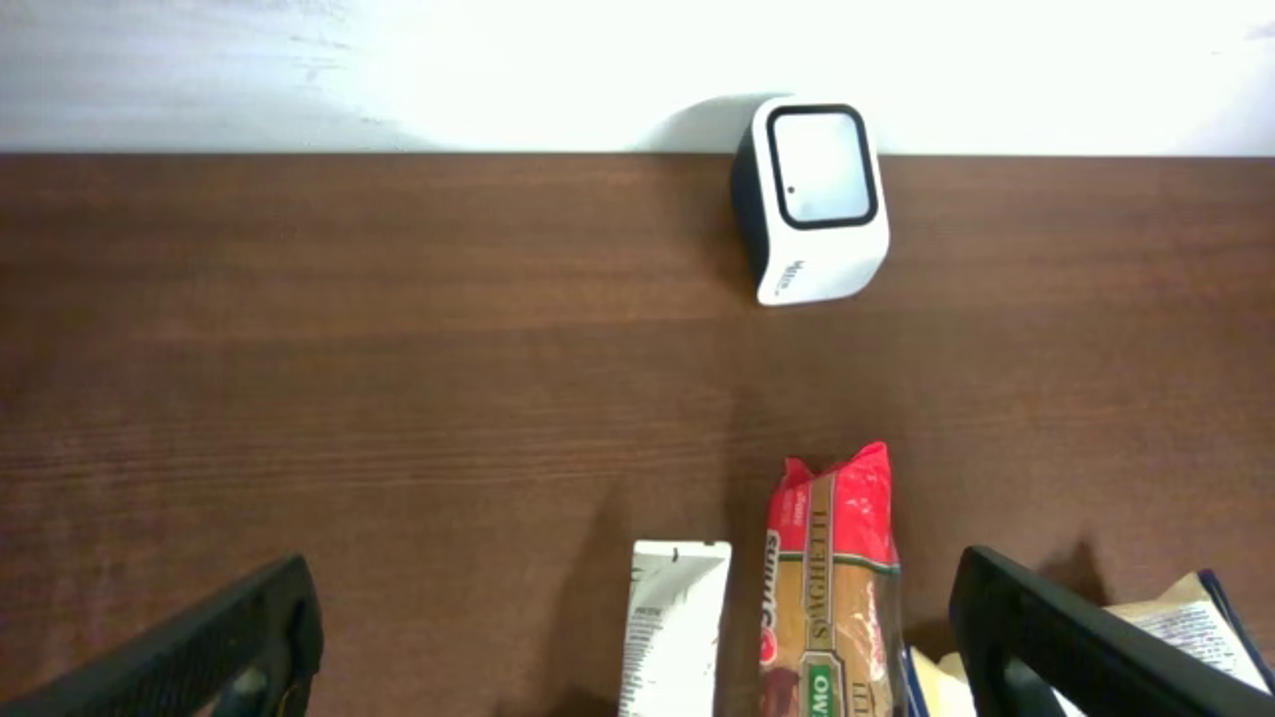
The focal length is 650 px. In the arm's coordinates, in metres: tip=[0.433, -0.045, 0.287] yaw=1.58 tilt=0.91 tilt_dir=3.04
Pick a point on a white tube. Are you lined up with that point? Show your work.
White tube: at (680, 568)
Spot straight below the gripper: (560, 650)
Offset right in the image ≈ 0.059 m
Offset up in the image ≈ 0.039 m
Image right, in the arm's axes = (cos(yaw), sin(yaw)) = (cos(1.58), sin(1.58)) = (-0.009, 1.000)
Image up, in the arm's axes = (-sin(yaw), cos(yaw)) = (-1.000, -0.009)
Move = offset right · image right + offset up · image up = 0.059 · (-0.009, 1.000) + 0.039 · (-1.000, -0.009) = (-0.040, 0.059) m
Target = tip + move = (0.433, -0.045) + (-0.040, 0.059) = (0.393, 0.014) m
Length of the move = √((-0.040)² + 0.059²) = 0.071 m
Lined up (within 0.02 m)? 0.071 ≥ 0.02, so no
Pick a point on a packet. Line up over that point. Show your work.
Packet: at (829, 600)
Spot straight below the gripper: (560, 650)
Offset right in the image ≈ 0.140 m
Offset up in the image ≈ 0.025 m
Image right, in the arm's axes = (cos(yaw), sin(yaw)) = (cos(1.58), sin(1.58)) = (-0.009, 1.000)
Image up, in the arm's axes = (-sin(yaw), cos(yaw)) = (-1.000, -0.009)
Move = offset right · image right + offset up · image up = 0.140 · (-0.009, 1.000) + 0.025 · (-1.000, -0.009) = (-0.026, 0.140) m
Target = tip + move = (0.433, -0.045) + (-0.026, 0.140) = (0.407, 0.095) m
Length of the move = √((-0.026)² + 0.140²) = 0.142 m
Already lined up (within 0.02 m)? 0.142 ≥ 0.02, so no
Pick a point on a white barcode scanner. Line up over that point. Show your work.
White barcode scanner: at (807, 198)
Spot straight below the gripper: (560, 650)
Offset right in the image ≈ 0.149 m
Offset up in the image ≈ 0.282 m
Image right, in the arm's axes = (cos(yaw), sin(yaw)) = (cos(1.58), sin(1.58)) = (-0.009, 1.000)
Image up, in the arm's axes = (-sin(yaw), cos(yaw)) = (-1.000, -0.009)
Move = offset right · image right + offset up · image up = 0.149 · (-0.009, 1.000) + 0.282 · (-1.000, -0.009) = (-0.283, 0.146) m
Target = tip + move = (0.433, -0.045) + (-0.283, 0.146) = (0.150, 0.101) m
Length of the move = √((-0.283)² + 0.146²) = 0.318 m
Already lined up (within 0.02 m)? 0.318 ≥ 0.02, so no
